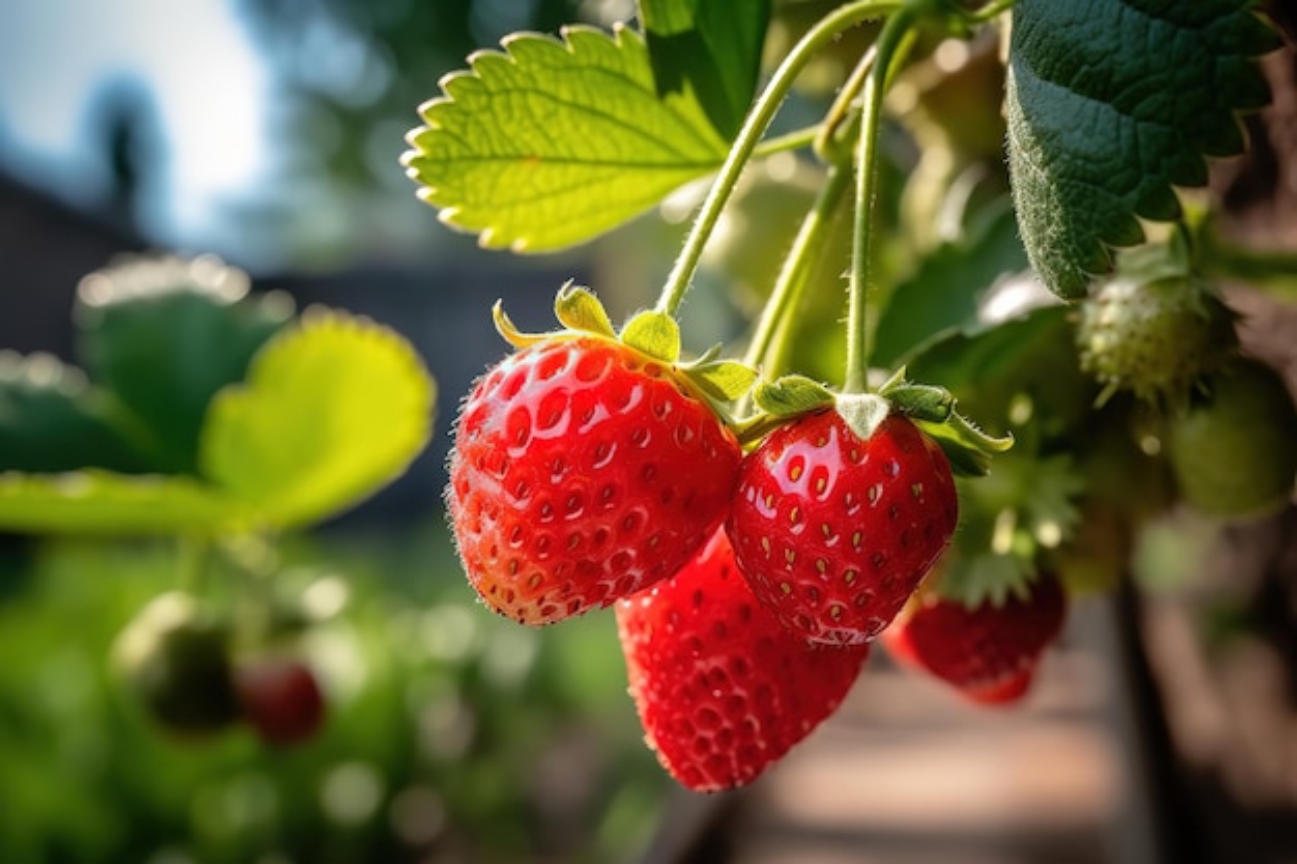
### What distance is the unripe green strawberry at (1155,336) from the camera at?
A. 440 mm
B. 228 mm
B

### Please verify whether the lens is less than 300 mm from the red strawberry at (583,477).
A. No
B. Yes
B

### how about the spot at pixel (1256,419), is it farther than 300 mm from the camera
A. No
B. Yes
A

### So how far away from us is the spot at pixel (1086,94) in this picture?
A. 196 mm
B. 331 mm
A

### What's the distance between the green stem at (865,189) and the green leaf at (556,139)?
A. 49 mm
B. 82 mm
A

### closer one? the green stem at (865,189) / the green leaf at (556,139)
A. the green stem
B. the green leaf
A

